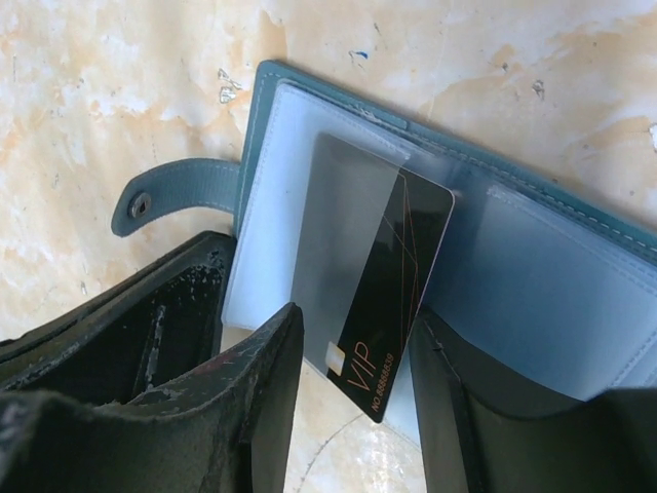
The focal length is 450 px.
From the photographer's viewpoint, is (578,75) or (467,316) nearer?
(578,75)

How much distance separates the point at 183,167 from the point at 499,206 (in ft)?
0.366

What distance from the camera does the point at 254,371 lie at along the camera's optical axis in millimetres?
90

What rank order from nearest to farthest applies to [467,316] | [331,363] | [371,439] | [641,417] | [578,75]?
[641,417] → [578,75] → [467,316] → [331,363] → [371,439]

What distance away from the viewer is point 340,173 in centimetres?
14.0

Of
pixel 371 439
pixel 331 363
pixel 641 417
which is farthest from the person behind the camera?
pixel 371 439

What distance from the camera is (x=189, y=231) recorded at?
0.676 ft

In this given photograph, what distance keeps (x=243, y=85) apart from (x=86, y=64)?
9.3 centimetres

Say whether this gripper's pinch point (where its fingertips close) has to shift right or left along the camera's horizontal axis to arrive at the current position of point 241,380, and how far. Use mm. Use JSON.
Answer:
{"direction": "left", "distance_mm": 26}

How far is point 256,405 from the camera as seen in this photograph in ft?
0.278

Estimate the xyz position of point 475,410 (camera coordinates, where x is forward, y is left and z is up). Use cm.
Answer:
(6.4, -2.2, -2.4)

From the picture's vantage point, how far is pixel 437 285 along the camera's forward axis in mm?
136

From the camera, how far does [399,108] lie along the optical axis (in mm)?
134

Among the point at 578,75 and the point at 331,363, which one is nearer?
the point at 578,75

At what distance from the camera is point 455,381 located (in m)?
0.080

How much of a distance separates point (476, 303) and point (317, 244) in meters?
0.056

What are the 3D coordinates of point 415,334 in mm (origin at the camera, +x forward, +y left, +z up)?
(128, -26, -26)

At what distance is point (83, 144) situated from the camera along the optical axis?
0.229 m

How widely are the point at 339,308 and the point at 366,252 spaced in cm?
2.4

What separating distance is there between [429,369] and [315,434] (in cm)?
11.7

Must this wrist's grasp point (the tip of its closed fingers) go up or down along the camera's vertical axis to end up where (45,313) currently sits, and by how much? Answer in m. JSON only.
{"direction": "down", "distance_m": 0.024}

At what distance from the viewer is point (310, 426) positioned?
0.664 feet

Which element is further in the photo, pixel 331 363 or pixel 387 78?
pixel 331 363

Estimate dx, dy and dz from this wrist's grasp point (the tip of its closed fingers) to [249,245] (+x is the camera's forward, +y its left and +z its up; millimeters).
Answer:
(21, 39, 22)

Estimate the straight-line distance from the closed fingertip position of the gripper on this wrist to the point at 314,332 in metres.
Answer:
0.021

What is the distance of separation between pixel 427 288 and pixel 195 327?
92 millimetres

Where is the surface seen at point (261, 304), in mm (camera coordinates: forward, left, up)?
(175, 26, -23)
